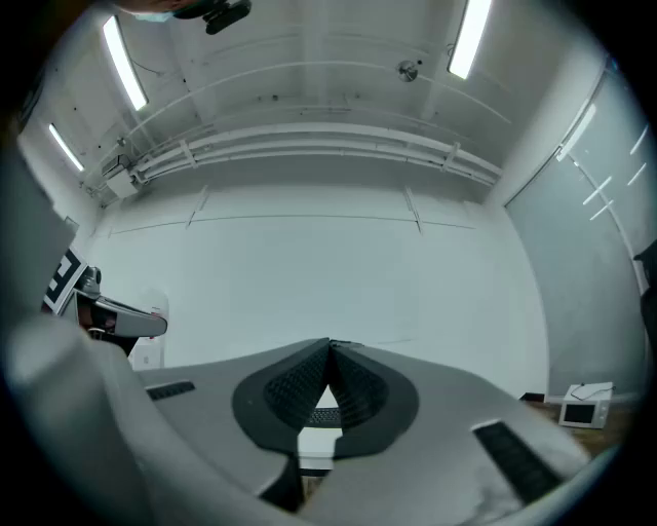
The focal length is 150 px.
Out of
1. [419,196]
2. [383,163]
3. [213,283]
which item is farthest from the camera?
[383,163]

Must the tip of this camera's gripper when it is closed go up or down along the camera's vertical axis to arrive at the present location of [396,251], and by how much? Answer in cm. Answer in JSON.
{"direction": "up", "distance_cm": 14.7}

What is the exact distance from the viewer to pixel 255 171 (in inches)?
77.09

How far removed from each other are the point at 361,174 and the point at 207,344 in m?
2.522

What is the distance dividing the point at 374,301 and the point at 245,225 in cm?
144.7

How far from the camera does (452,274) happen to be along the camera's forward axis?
126.8 centimetres

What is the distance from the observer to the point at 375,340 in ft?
3.397

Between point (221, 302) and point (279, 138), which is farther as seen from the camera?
point (279, 138)

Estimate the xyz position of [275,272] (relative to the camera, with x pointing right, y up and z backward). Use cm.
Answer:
(-44.4, -9.7, -126.6)

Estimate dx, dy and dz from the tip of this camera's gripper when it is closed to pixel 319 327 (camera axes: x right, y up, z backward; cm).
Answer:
(-5.5, -43.0, -97.4)

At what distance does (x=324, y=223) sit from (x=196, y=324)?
1503 millimetres

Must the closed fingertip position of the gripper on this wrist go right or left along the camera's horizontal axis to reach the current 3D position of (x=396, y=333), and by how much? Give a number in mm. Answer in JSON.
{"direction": "right", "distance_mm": 525}

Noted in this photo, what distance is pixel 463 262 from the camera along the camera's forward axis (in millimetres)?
1328

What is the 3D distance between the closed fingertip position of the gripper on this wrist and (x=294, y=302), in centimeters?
111.6

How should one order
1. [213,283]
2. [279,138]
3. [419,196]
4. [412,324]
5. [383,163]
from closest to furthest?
[412,324]
[213,283]
[279,138]
[419,196]
[383,163]

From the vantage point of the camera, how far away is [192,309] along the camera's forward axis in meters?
1.093

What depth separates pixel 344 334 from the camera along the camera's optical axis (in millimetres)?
1058

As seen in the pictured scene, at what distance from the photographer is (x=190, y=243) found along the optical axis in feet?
4.586

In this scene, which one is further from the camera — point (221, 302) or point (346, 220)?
point (346, 220)

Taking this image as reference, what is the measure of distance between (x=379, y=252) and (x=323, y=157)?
1750 mm

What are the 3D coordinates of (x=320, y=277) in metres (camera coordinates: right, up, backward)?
(-0.061, -0.136, -1.252)

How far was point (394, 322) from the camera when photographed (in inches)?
43.06

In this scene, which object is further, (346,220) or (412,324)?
(346,220)

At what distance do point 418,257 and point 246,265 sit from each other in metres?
1.583

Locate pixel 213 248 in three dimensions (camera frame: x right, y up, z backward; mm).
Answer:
(-1182, 135, -1375)

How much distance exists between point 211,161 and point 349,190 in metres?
1.787

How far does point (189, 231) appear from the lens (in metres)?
1.475
